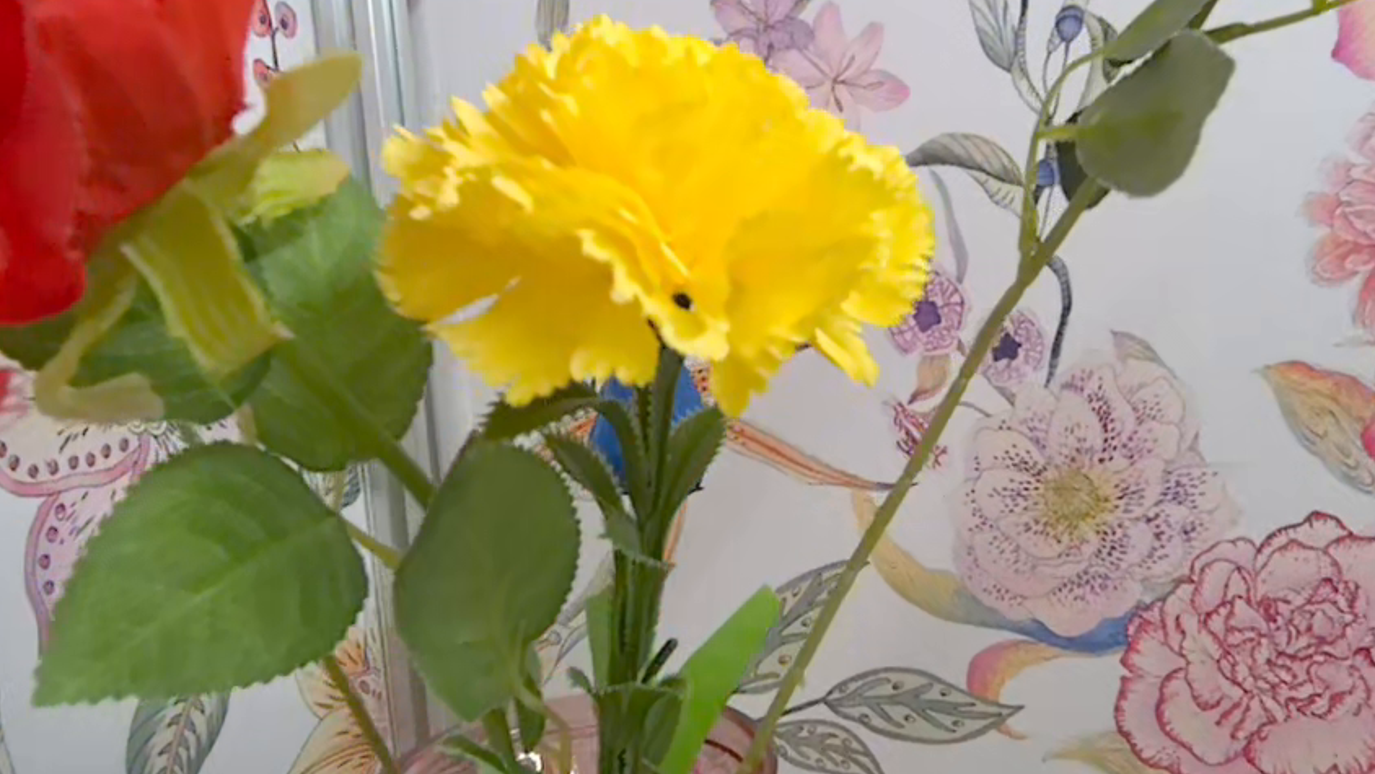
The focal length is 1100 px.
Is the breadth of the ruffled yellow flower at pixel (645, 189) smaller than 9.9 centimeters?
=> yes
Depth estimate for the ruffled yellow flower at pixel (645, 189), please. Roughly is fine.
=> Looks like 0.14 meters.
